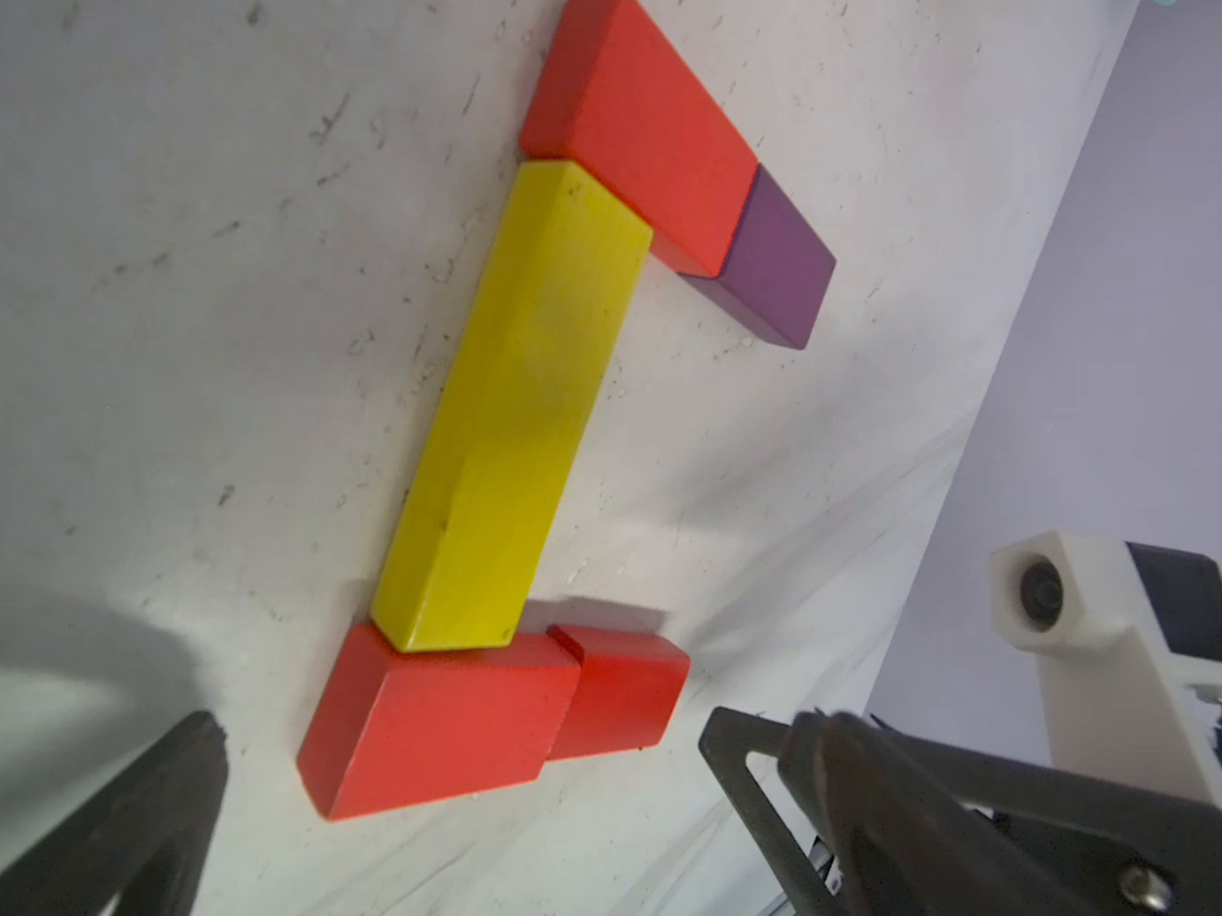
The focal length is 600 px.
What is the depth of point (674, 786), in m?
0.249
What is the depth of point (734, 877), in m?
0.345
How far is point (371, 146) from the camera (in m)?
0.096
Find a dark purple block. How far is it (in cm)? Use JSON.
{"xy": [768, 286], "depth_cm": 16.2}
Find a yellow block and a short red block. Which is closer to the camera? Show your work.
Yellow block: pixel (568, 253), depth ~ 11.1 cm
Short red block: pixel (633, 666), depth ~ 16.8 cm
Comparison: 11.1 < 16.8
Answer: yellow block
